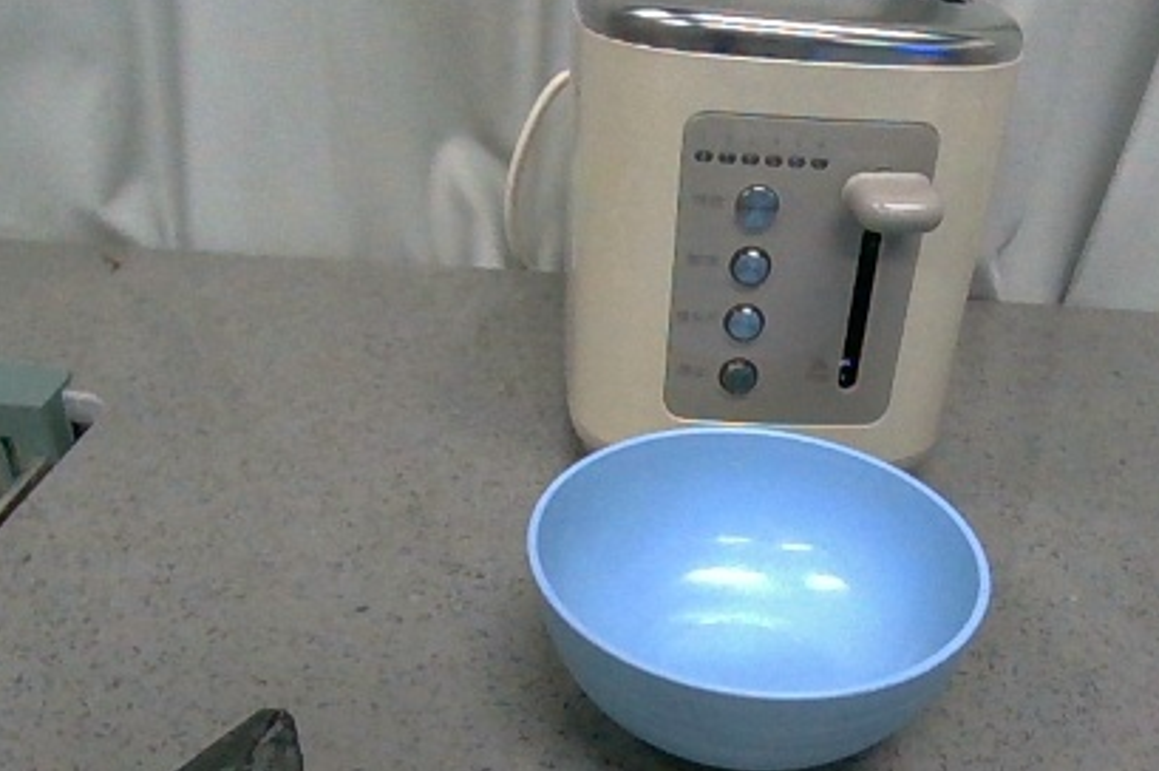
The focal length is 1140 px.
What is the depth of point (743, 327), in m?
0.414
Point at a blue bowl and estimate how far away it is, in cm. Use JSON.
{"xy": [763, 596], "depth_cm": 40.4}
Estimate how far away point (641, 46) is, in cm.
37.3
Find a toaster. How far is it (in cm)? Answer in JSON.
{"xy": [789, 100], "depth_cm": 37.6}
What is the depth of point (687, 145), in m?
0.382
